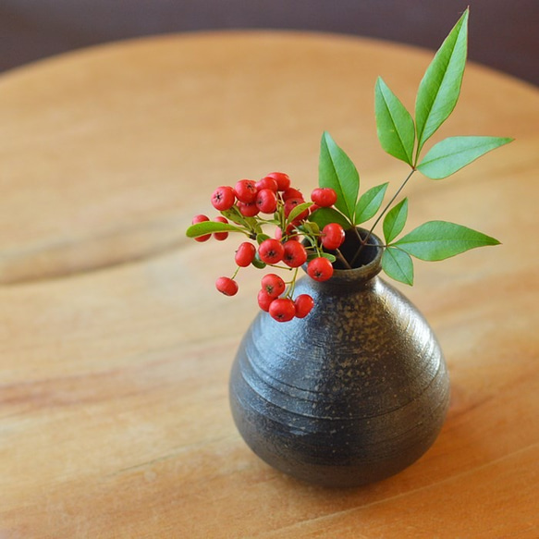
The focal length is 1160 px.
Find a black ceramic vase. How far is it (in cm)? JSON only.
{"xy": [341, 383], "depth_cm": 38.2}
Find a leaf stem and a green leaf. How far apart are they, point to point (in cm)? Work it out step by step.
Leaf stem: pixel (380, 216), depth ~ 39.5 cm
Green leaf: pixel (441, 83), depth ~ 36.9 cm
Gap in the image plane ~ 4.4 cm
Depth gap = 39.5 - 36.9 = 2.6 cm
Distance = sqrt(gap in the image plane**2 + depth gap**2) = sqrt(4.4**2 + 2.6**2) = 5.1 cm
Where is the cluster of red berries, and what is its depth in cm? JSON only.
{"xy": [283, 240], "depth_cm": 37.7}
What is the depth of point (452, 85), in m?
0.36
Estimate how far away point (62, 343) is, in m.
0.49
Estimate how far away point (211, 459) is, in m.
0.43
